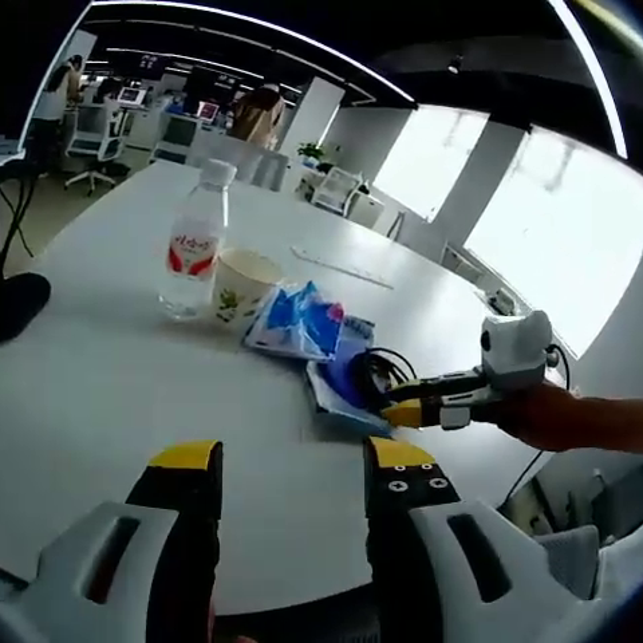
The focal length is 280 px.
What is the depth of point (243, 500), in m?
0.178
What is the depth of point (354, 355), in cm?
35.2
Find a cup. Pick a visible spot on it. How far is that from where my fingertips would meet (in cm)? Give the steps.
Where the fingertips would meet: at (288, 429), depth ≈ 12.4 cm
Cup: at (233, 295), depth ≈ 28.6 cm
Ahead = object depth - fingertip depth = 28.6 - 12.4 = 16.2 cm
Right of the fingertips ≈ -5.9 cm
Down from the fingertips ≈ -7.6 cm
Distance = √(ahead² + right² + down²) = √(16.2² + (-5.9)² + (-7.6)²) = 18.8 cm
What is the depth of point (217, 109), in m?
2.482
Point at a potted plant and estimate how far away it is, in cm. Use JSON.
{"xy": [310, 153], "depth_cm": 325.6}
